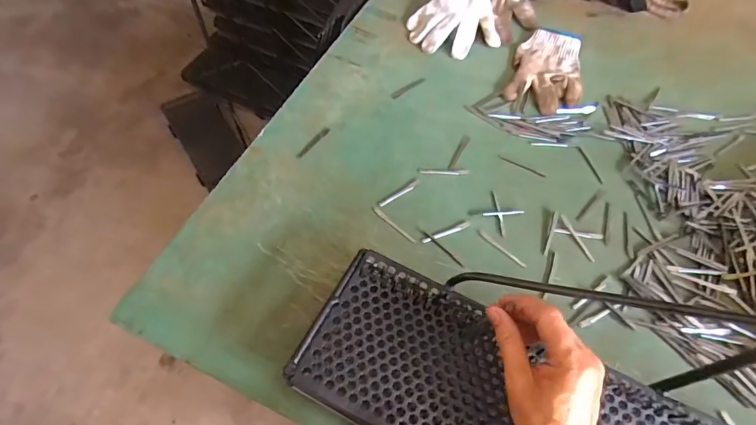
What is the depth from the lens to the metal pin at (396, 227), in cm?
53.1
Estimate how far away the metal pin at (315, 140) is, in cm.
59.4
